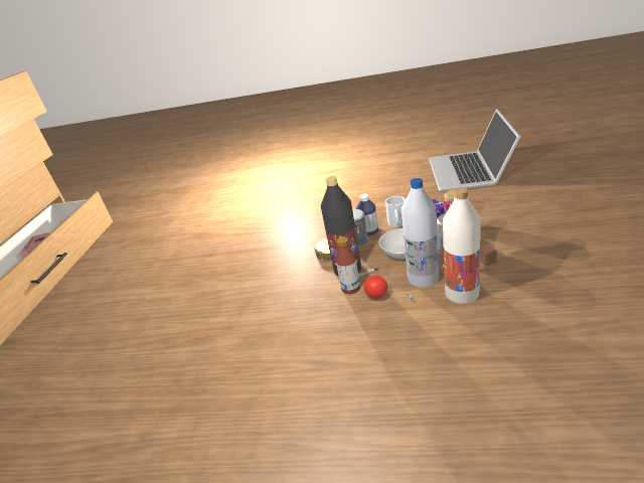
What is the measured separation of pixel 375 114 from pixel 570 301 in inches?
68.53

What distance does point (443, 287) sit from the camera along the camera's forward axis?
123.2 centimetres

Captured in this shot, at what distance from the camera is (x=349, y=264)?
122.1cm

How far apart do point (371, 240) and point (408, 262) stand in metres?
0.270

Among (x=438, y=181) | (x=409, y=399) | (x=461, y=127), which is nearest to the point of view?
(x=409, y=399)

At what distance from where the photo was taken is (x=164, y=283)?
1.493m

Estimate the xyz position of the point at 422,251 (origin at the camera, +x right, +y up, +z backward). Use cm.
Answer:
(26.6, -2.5, -117.9)

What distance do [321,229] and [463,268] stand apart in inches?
24.47

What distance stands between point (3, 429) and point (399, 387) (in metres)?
0.965

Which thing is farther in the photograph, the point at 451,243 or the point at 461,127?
the point at 461,127

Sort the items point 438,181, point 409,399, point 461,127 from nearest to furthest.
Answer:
point 409,399 < point 438,181 < point 461,127

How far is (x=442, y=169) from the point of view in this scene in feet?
5.927

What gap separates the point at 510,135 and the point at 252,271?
104.0 cm

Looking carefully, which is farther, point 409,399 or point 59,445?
point 59,445

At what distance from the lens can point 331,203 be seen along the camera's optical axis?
1.220m

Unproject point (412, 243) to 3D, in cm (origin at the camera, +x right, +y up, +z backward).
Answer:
(23.9, -0.4, -117.6)

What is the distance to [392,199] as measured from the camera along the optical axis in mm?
1540

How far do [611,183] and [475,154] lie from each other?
517mm

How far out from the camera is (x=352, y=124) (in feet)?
8.193

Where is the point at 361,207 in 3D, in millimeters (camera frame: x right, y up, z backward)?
(131, 111, -1468)

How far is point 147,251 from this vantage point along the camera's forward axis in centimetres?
169.9

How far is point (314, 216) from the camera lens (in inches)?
66.58
